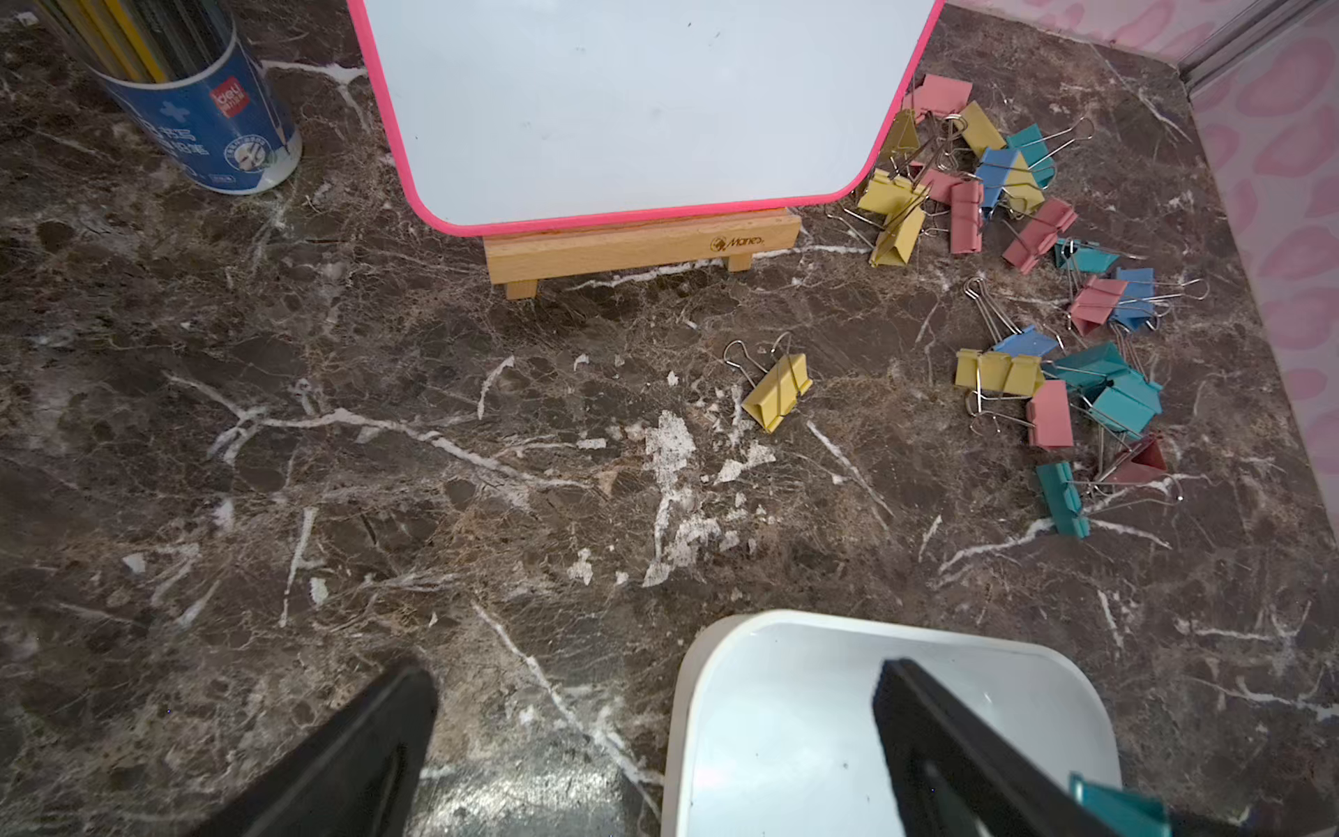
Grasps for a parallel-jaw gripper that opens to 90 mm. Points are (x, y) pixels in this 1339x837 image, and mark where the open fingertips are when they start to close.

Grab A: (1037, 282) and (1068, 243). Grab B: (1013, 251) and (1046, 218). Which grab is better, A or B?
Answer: B

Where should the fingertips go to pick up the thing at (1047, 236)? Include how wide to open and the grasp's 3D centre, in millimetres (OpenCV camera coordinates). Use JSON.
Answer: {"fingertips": [[1008, 214], [1054, 261]], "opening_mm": 53, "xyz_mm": [316, -140, 391]}

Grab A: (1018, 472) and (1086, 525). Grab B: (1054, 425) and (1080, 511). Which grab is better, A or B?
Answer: A

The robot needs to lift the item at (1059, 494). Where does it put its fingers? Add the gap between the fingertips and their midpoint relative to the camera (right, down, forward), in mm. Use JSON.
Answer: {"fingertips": [[1042, 455], [1064, 545]], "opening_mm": 64, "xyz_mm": [303, 59, 355]}

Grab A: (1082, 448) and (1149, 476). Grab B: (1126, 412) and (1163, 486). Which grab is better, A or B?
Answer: A

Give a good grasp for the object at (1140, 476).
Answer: [[1096, 421], [1137, 504]]

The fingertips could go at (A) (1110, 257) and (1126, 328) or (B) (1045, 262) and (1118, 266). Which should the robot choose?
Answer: B

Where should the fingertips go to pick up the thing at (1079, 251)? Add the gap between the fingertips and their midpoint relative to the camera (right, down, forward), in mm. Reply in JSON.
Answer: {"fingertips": [[1071, 230], [1088, 280]], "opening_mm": 47, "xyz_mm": [386, -137, 425]}

